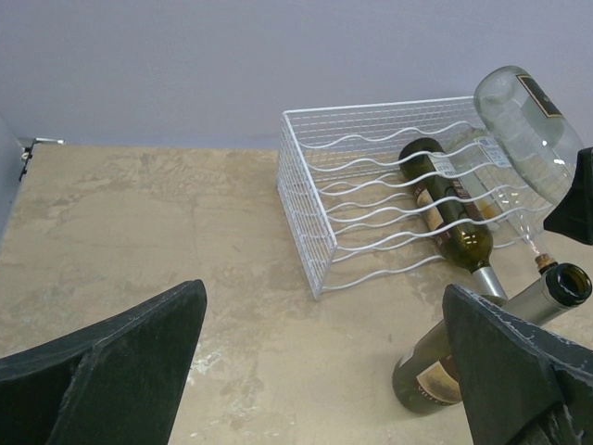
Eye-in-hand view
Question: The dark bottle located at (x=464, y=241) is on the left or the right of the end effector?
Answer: Right.

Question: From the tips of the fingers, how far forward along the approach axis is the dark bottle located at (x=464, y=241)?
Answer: Around 27.1 cm.

